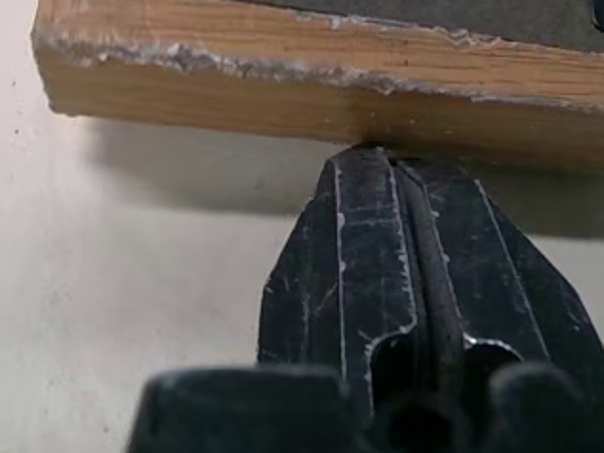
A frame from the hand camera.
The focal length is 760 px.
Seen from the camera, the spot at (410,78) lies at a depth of 0.093 m.
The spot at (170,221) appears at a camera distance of 0.105 m.
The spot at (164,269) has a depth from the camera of 0.103 m.
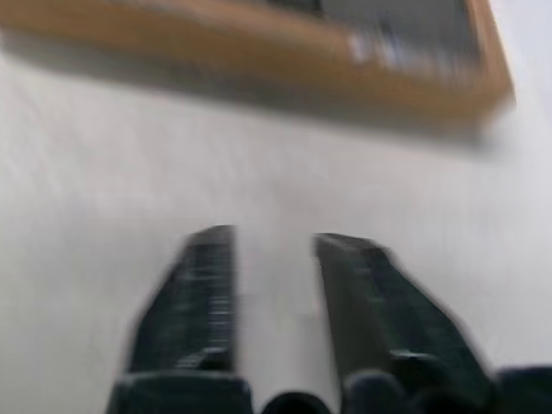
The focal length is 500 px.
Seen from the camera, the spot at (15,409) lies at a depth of 0.094 m.
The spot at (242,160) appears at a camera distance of 0.144 m.
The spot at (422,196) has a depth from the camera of 0.168 m.
